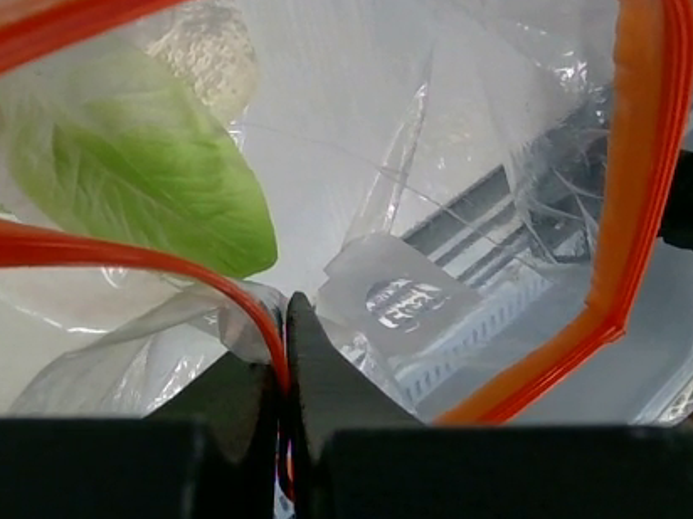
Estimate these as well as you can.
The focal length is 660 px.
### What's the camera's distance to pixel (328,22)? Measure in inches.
13.0 inches

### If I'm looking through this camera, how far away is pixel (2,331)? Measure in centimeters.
26.9 centimeters

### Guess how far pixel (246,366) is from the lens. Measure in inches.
3.9 inches

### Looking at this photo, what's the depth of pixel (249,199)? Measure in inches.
8.3 inches

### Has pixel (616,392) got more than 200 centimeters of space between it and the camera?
no

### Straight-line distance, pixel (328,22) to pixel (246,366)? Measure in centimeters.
26.9 centimeters

